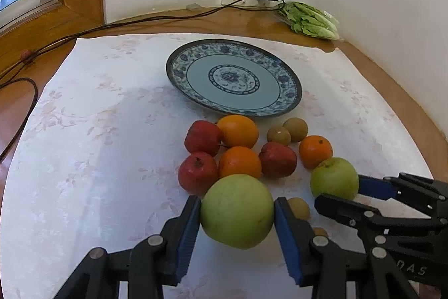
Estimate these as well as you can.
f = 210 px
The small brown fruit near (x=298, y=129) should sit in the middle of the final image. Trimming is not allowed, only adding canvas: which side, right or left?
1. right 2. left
1
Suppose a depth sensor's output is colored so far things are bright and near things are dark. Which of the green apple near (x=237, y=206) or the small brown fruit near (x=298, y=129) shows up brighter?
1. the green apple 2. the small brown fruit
2
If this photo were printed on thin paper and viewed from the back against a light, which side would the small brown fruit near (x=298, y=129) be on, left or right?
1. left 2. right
1
